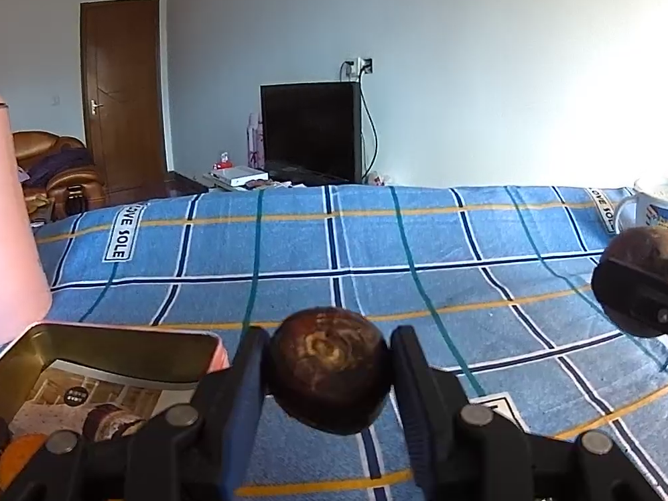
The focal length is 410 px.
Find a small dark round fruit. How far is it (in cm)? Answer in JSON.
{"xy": [329, 369], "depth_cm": 10.4}
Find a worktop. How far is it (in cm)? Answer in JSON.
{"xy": [475, 258], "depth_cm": 42.2}
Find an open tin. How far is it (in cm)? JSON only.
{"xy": [120, 345], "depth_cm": 24.0}
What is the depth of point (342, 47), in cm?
186.4
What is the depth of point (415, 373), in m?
0.092
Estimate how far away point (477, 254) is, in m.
0.428
